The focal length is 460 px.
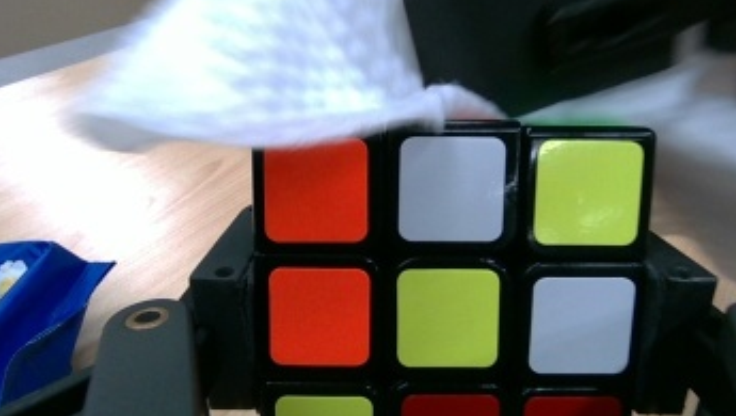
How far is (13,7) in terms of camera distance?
1.28m

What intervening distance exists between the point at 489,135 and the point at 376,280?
28 millimetres

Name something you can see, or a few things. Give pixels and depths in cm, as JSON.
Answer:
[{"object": "white wipe", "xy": [280, 56], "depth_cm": 7.9}, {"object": "puzzle cube", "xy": [451, 295], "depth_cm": 7.2}]

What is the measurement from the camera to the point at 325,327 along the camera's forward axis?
0.07 metres

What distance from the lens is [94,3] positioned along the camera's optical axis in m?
1.42

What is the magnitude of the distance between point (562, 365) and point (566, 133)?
0.121 feet

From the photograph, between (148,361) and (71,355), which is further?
(71,355)

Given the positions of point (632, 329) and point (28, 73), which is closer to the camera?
point (632, 329)

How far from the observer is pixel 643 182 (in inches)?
2.76

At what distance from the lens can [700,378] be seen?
2.68 inches

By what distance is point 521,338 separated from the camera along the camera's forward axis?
7.2 cm

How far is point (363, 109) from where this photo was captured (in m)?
0.08

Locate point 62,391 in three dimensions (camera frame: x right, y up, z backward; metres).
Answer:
(-0.043, -0.026, -0.065)

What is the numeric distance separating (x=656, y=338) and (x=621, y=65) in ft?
0.14

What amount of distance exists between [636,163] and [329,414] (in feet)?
0.20

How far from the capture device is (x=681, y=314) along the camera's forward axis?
6.9 centimetres

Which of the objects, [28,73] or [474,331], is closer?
[474,331]

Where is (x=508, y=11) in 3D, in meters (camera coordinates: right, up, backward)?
(0.021, 0.029, -0.068)
